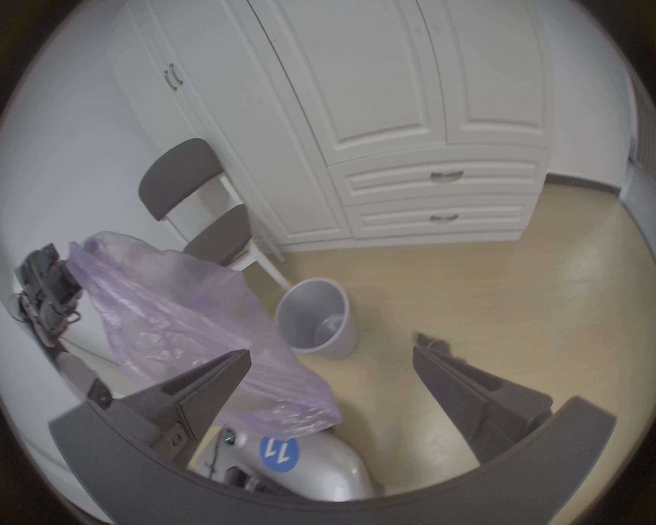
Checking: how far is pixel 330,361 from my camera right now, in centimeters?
Estimated at 59.3 centimeters.
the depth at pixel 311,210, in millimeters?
762 millimeters or so.
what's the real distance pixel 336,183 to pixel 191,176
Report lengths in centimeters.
Estimated: 59.5 centimeters.
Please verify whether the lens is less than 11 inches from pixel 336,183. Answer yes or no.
no
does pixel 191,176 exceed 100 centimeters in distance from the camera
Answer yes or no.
no
